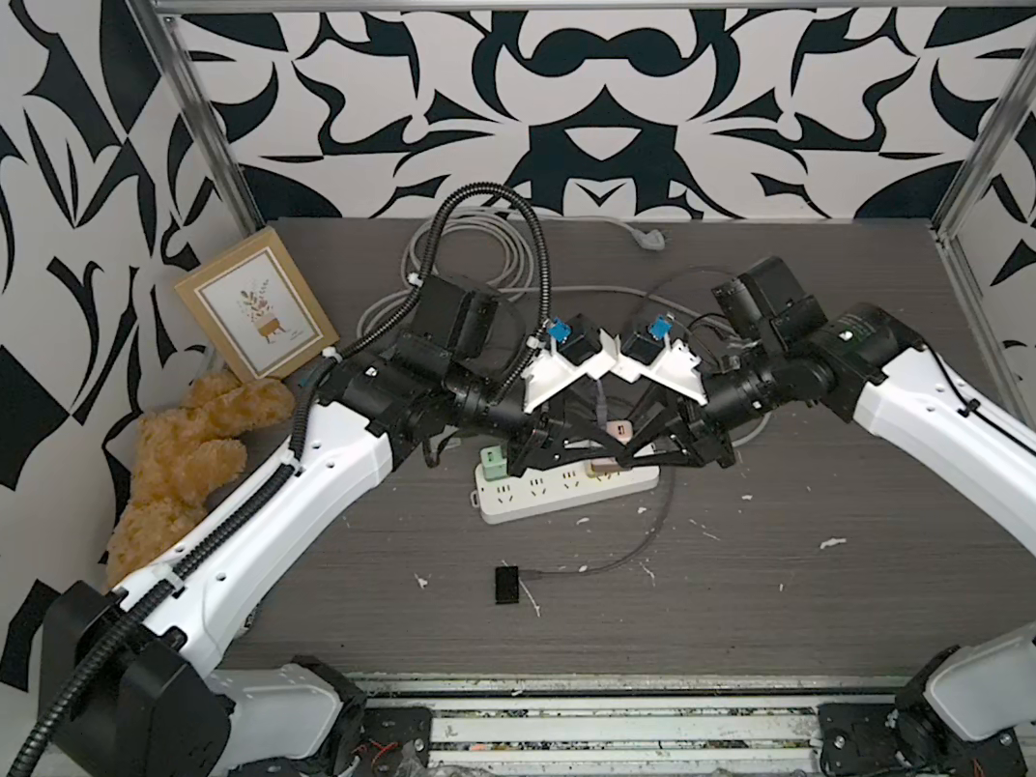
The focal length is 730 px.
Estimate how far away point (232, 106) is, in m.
1.086
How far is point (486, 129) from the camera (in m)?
1.127
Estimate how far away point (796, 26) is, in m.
1.004
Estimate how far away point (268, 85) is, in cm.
106.1
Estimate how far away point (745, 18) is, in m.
0.992
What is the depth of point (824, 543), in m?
0.891
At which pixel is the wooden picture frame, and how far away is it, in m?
(252, 302), 0.986 m
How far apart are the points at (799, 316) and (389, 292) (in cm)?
68.6
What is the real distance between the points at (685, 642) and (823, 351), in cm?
45.0
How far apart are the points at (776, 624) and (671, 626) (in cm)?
12.3
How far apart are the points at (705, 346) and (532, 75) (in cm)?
57.7
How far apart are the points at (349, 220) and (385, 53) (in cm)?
32.3
